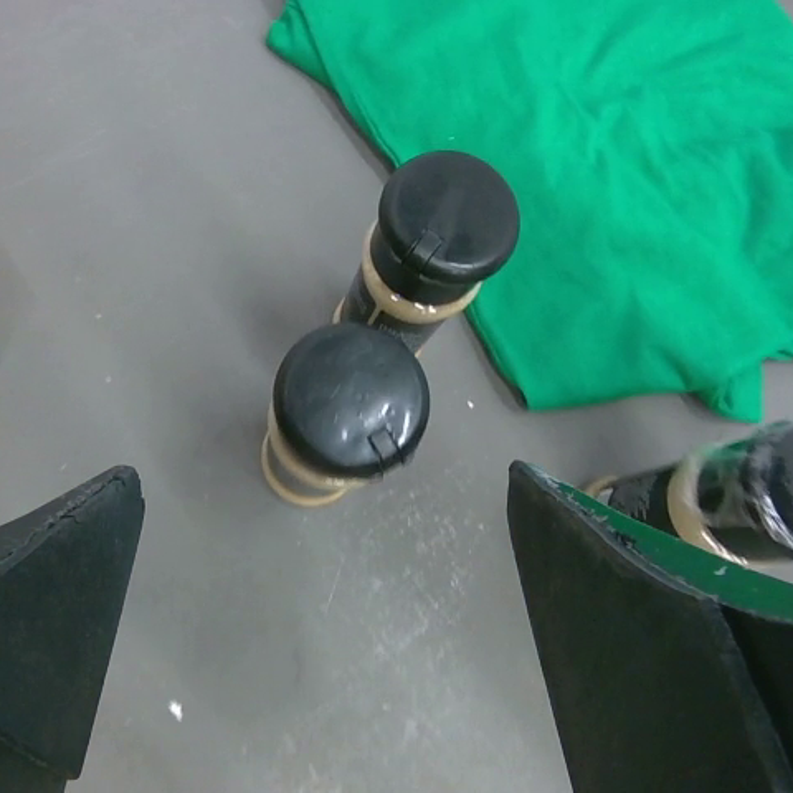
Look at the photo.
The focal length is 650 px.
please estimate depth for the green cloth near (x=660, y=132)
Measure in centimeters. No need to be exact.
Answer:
31 cm
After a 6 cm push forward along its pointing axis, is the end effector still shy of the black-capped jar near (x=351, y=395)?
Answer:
no
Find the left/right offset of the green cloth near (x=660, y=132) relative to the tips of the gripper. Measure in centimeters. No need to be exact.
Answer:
right: 16 cm
